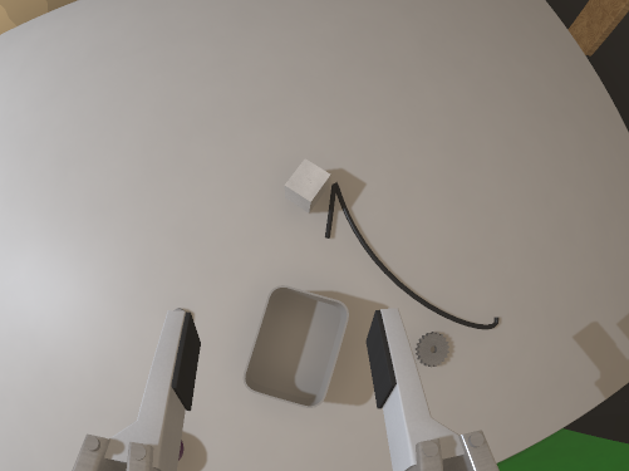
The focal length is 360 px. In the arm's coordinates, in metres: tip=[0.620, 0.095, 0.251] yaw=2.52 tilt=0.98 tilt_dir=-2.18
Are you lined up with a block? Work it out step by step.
Block: at (306, 185)
Spot straight below the gripper: (287, 329)
Gap right in the image: about 0.024 m
Gap up in the image: about 0.154 m
Image right, in the arm's axes = (cos(yaw), sin(yaw)) = (cos(2.52), sin(2.52)) = (-0.813, 0.582)
Image up, in the arm's axes = (-sin(yaw), cos(yaw)) = (-0.582, -0.813)
Move = gap right * image right + gap up * image up = 0.024 * (-0.813, 0.582) + 0.154 * (-0.582, -0.813) = (-0.109, -0.111) m
Goal = tip + move = (0.620, 0.095) + (-0.109, -0.111) = (0.511, -0.016) m
Distance to move = sqrt((-0.109)^2 + (-0.111)^2) = 0.156 m
Lined up (within 0.02 m)? 0.156 >= 0.02, so no
